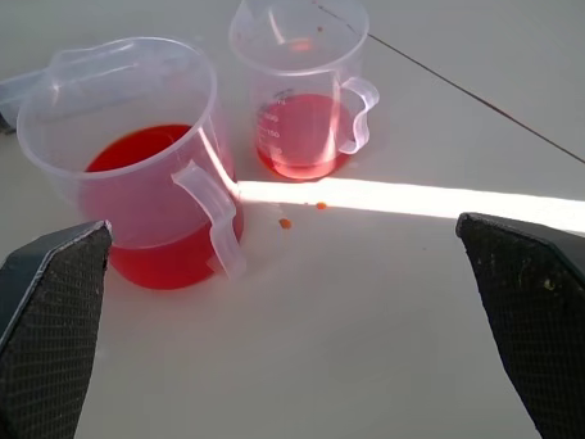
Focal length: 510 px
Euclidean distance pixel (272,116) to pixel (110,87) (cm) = 9.2
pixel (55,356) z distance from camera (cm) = 6.8
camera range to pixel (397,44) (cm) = 40.0
